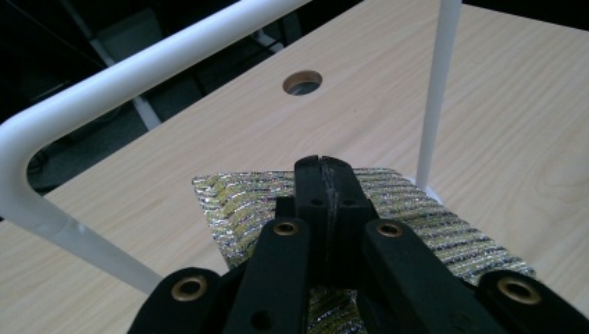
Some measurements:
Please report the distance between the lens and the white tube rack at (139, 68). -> 6.5 cm from the camera.
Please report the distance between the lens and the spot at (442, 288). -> 5.5 cm from the camera.
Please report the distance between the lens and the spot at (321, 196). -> 8.9 cm from the camera.
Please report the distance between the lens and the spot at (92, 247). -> 8.2 cm from the camera.
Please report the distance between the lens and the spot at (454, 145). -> 26.4 cm from the camera.
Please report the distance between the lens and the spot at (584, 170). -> 22.7 cm from the camera.
